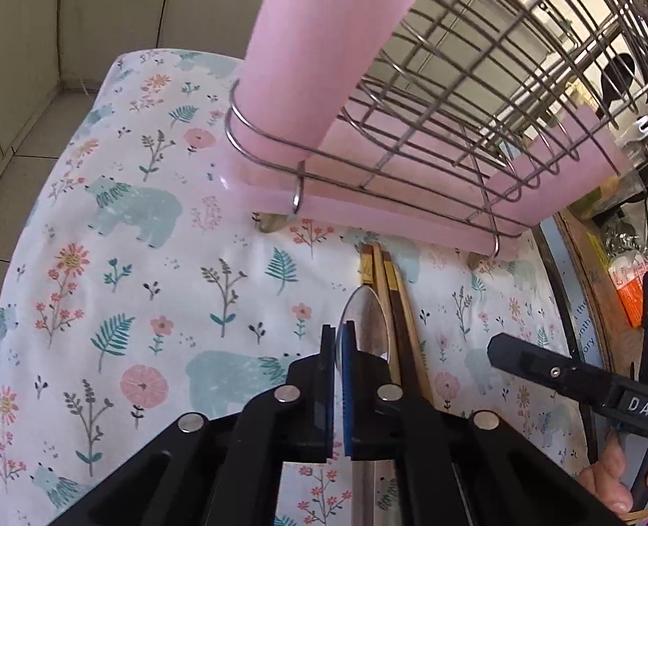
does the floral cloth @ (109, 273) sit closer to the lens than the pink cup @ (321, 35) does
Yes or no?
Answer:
no
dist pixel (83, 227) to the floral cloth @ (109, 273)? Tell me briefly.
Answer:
Just about 34 mm.
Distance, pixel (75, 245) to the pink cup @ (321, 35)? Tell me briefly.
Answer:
Somewhere around 157 mm.
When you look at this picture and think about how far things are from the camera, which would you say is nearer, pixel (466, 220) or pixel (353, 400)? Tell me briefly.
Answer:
Looks like pixel (353, 400).
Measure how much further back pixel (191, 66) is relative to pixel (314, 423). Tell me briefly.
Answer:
143 mm more distance.
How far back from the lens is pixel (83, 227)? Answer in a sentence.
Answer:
Its depth is about 134 mm.
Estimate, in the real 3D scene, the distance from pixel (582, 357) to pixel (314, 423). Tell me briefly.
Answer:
Straight line: 454 mm.
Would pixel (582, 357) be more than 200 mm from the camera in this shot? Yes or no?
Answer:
yes
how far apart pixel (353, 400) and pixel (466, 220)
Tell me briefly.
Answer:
About 177 mm, straight-line.
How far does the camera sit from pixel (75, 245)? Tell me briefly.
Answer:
128 mm, roughly.
